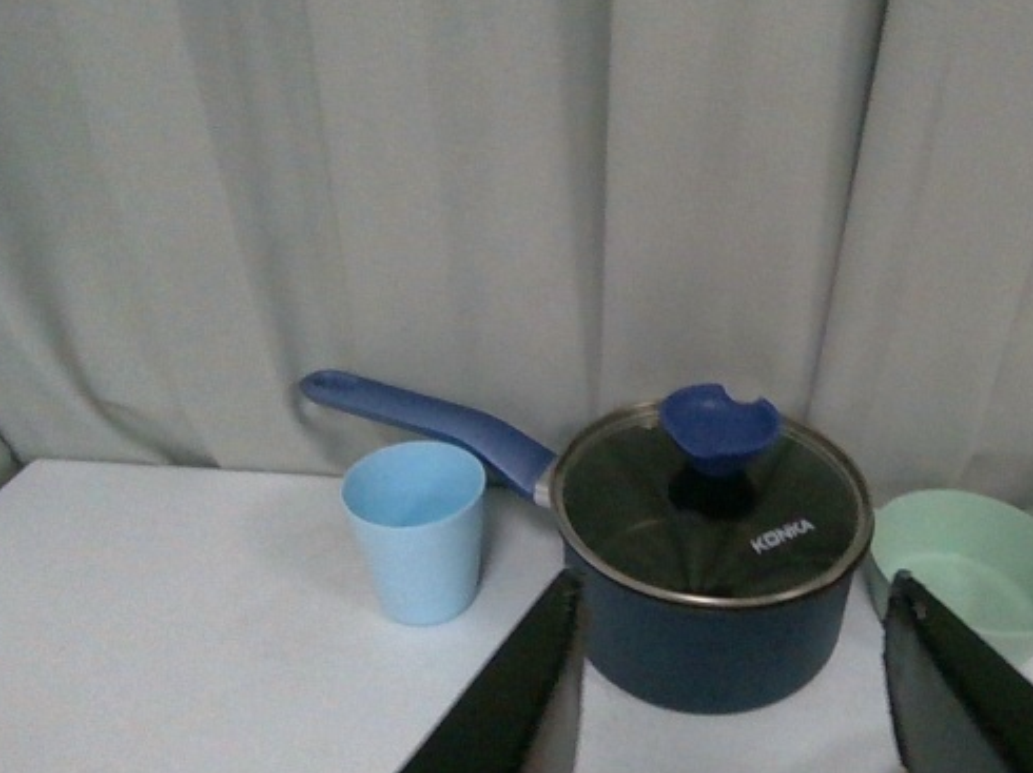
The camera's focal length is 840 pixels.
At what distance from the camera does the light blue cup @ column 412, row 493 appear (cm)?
~49.2 cm
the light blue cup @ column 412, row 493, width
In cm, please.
~6.6 cm
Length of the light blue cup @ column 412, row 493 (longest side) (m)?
~0.104 m
